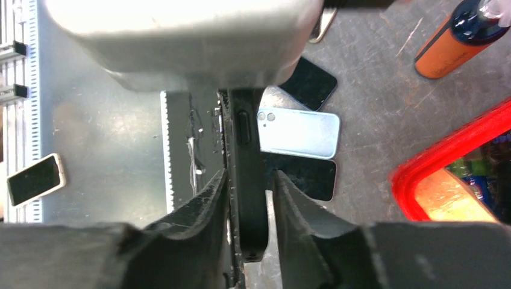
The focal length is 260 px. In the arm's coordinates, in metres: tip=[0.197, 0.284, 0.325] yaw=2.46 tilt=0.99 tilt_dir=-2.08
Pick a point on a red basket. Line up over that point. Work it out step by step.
Red basket: at (490, 124)
Going straight down, the gripper lands at: (298, 170)
Offset right in the picture ≈ 0.153 m
Offset up in the picture ≈ 0.033 m
Picture right, in the arm's axes = (cos(yaw), sin(yaw)) = (cos(2.46), sin(2.46)) = (-0.777, 0.630)
Picture up, in the arm's axes = (-sin(yaw), cos(yaw)) = (-0.630, -0.777)
Move = offset right × picture right + offset up × picture up = 0.153 × (-0.777, 0.630) + 0.033 × (-0.630, -0.777) = (-0.140, 0.071) m
Goal = tip + move = (0.197, 0.284) + (-0.140, 0.071) = (0.057, 0.355) m
Distance to move = √((-0.140)² + 0.071²) = 0.157 m
Lined up to begin with (within 0.02 m)? 0.157 ≥ 0.02, so no
